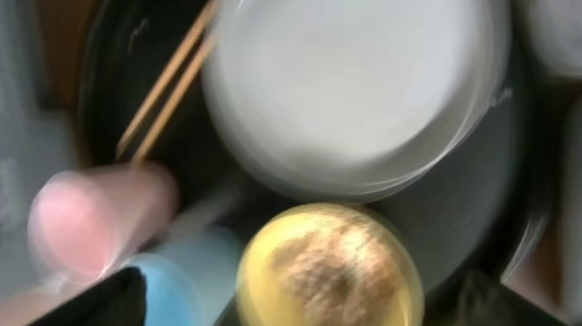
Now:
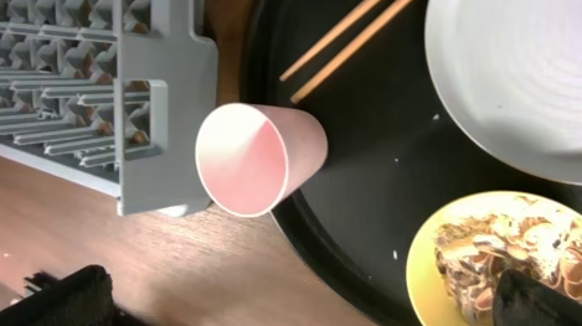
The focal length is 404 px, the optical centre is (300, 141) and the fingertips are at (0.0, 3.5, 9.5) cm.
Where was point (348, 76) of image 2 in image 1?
[175, 128]
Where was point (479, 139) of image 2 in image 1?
[282, 173]
